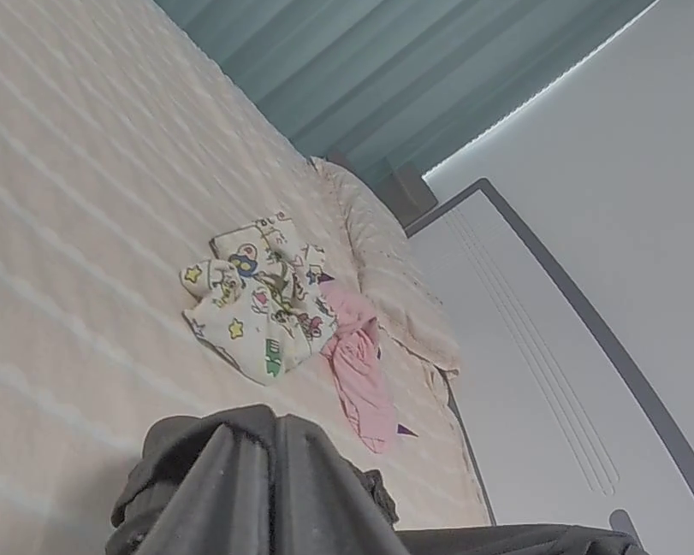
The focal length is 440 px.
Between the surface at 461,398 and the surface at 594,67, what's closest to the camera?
surface at 461,398
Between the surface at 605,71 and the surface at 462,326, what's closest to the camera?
surface at 462,326
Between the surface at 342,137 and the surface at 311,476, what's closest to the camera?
surface at 311,476
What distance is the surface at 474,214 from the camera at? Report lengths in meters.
1.57
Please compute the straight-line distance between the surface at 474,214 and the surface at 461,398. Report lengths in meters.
0.67
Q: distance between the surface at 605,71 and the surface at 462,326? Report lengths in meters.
1.21
